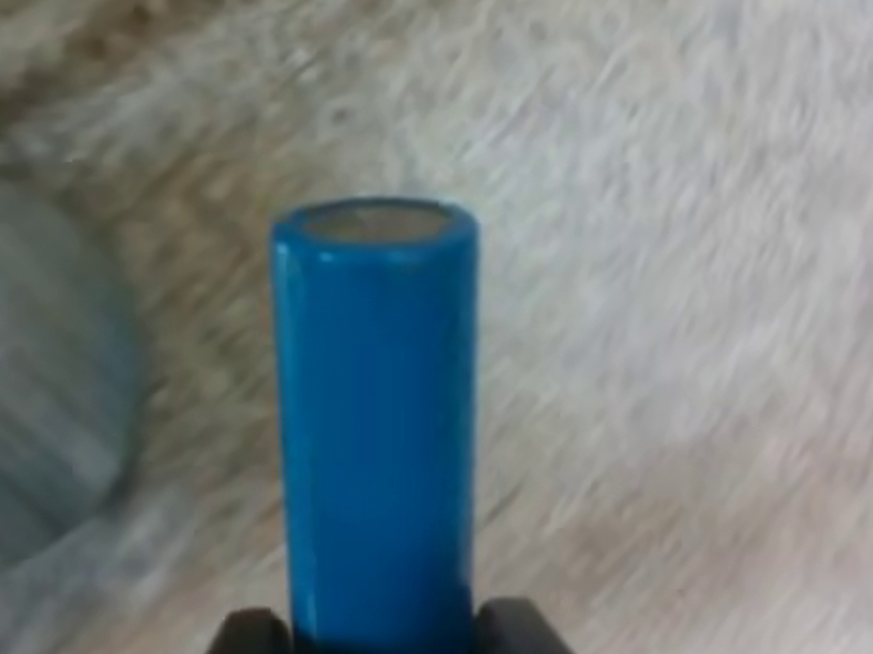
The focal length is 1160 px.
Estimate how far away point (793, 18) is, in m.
0.166
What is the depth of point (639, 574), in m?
0.175
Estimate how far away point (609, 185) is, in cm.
16.6
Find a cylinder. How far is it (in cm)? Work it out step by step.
Location: (376, 431)
Edge pixels: (284, 485), (471, 485)
Size in the image = 471 - 284 = 187 px
Physical size ~ 1.4 cm
Depth = focal length * physical size / size in the image = 1160 * 1.4 / 187 = 8.7 cm
